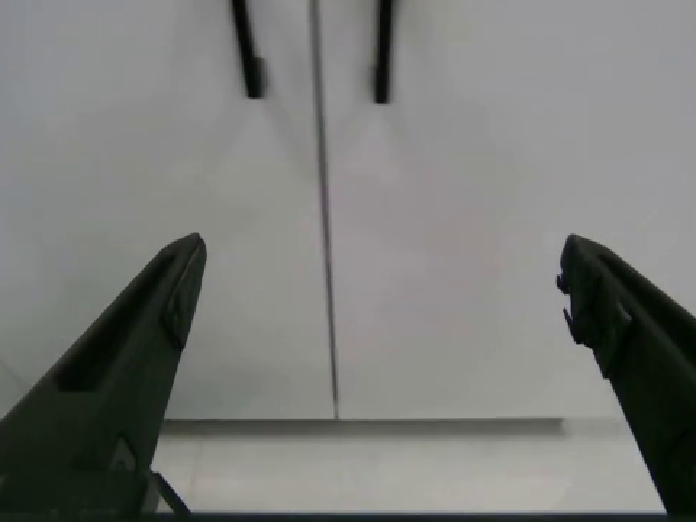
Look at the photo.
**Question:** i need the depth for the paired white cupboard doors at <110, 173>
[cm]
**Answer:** 35.9

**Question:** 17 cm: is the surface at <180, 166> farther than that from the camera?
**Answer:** Yes

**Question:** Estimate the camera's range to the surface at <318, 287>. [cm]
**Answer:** 44.8

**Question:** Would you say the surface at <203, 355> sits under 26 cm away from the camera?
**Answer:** No

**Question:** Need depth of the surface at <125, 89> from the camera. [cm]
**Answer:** 31.0

